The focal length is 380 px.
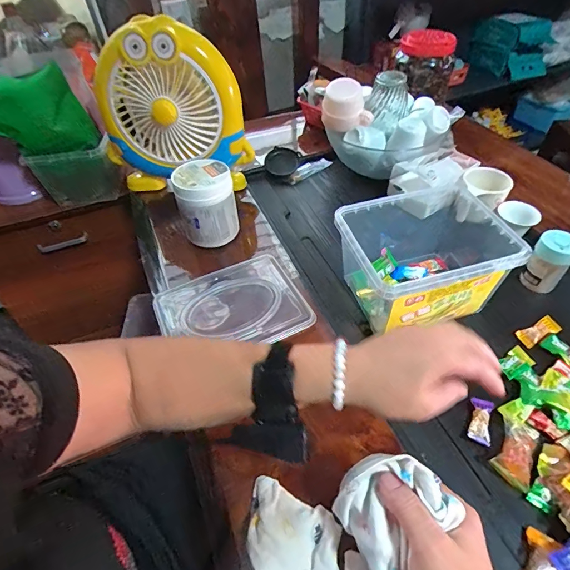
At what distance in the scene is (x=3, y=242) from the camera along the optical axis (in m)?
0.833

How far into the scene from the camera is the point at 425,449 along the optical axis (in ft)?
1.318

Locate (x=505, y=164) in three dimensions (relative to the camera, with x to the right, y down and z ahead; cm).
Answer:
(48.6, -26.4, 81.1)

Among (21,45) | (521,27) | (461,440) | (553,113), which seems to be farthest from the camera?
(553,113)

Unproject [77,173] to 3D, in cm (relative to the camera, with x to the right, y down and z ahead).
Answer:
(-42.2, -22.7, 77.3)

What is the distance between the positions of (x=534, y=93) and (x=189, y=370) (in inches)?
98.10

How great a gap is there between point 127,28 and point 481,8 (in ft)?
5.397

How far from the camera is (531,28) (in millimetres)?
1682

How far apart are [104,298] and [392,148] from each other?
0.818 meters

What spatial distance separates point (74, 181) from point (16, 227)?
0.509ft

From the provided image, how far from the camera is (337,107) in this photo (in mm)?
665

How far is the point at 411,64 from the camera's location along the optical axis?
810 mm

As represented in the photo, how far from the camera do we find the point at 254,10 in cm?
138.7

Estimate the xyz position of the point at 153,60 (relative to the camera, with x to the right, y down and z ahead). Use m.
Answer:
(-0.207, -0.353, 0.591)

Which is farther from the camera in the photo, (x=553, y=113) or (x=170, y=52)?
(x=553, y=113)

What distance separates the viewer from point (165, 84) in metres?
0.606

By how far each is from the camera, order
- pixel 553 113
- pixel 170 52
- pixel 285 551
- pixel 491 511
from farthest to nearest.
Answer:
1. pixel 553 113
2. pixel 170 52
3. pixel 491 511
4. pixel 285 551

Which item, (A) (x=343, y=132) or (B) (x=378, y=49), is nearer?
(A) (x=343, y=132)

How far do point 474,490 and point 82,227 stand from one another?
850mm

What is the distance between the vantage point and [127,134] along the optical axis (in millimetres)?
649

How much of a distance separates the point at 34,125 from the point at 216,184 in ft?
1.235

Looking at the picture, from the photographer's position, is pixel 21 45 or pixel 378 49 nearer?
pixel 21 45

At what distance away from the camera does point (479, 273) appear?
0.426 metres
